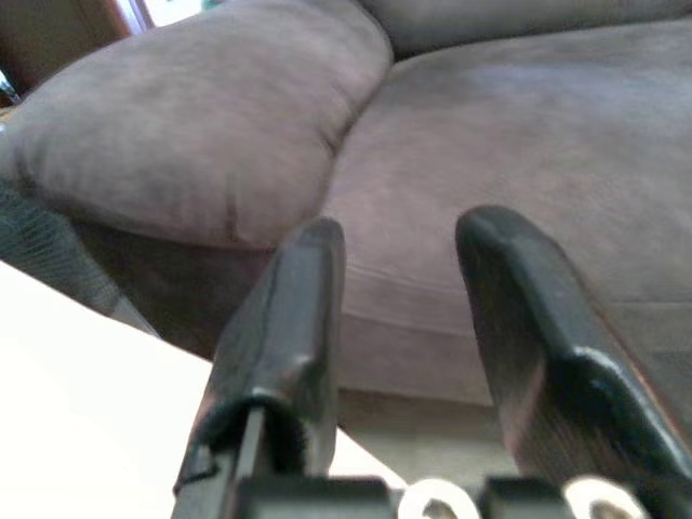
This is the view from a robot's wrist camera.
What's the distance to the spot at pixel (236, 64) from the camera position?
It's about 393 millimetres away.
Guess how far the spot at pixel (133, 168) is from the lens.
Looks like 316 millimetres.
Depth reading at the spot at pixel (510, 270)?
Estimated at 69 millimetres.
How far away from the viewer does the spot at pixel (281, 226) sit?
The spot at pixel (281, 226) sits about 350 millimetres away.
what is distance between the spot at pixel (187, 201) and the spot at pixel (236, 64)
It's about 151 millimetres.
Which is more close to camera, the spot at pixel (187, 201) or the spot at pixel (607, 88)?
the spot at pixel (187, 201)
What's the spatial distance between the spot at pixel (281, 226) and the spot at pixel (607, 88)?
Approximately 344 millimetres.
What's the depth of the spot at pixel (577, 120) in this frame?
It's about 393 millimetres away.
